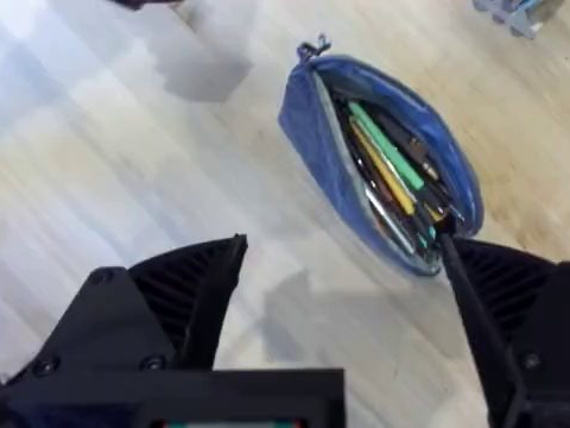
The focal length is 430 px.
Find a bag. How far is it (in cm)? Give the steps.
Location: (309, 131)
Endpoints: (296, 65), (439, 219)
Apparent size = √((439 - 296)² + (219 - 65)²) = 210 px
Physical size ≈ 19.6 cm
Distance from the camera = focal length · physical size / apparent size = 430 · 19.6 / 210 = 40.1 cm
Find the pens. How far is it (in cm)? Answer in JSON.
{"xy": [387, 161], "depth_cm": 41.9}
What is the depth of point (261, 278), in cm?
43.5
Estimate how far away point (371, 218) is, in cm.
35.8
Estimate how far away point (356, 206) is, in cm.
37.0
